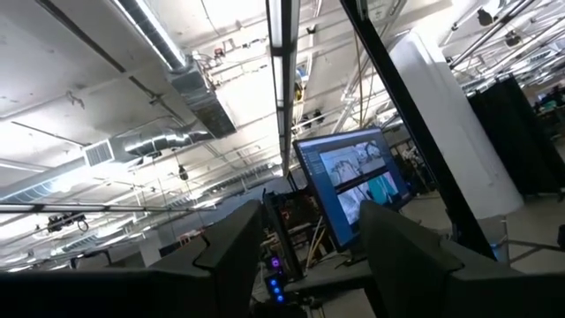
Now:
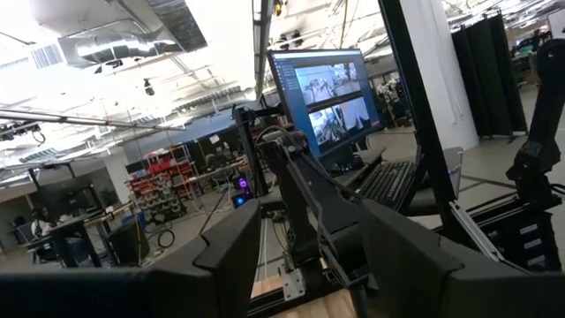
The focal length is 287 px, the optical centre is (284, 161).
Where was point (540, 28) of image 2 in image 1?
[560, 83]
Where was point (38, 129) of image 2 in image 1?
[83, 219]
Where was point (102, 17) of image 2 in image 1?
[146, 116]
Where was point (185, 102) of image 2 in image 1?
[216, 183]
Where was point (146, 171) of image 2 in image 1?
hidden
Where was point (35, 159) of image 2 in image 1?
[77, 247]
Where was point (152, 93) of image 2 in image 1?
[186, 177]
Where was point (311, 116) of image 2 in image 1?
[339, 196]
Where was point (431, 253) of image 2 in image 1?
on the gripper
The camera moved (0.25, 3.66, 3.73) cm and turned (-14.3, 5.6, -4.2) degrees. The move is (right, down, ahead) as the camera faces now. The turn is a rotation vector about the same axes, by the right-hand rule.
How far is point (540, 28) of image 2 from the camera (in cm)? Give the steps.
In image 1: (560, 83)
Lens distortion: small
With the camera's turn undone = (560, 83) rotated by (14.3, -5.6, 4.2) degrees = (540, 30)
Shift in y = 30 - 28 = 2 px, too small to triangulate
Depth ≈ 435.7 cm
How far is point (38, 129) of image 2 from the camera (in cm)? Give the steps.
In image 1: (83, 219)
Lens distortion: small
With the camera's turn undone = (83, 219) rotated by (14.3, -5.6, 4.2) degrees = (40, 131)
Shift in x = 40 - 38 = 2 px, too small to triangulate
Depth ≈ 464.8 cm
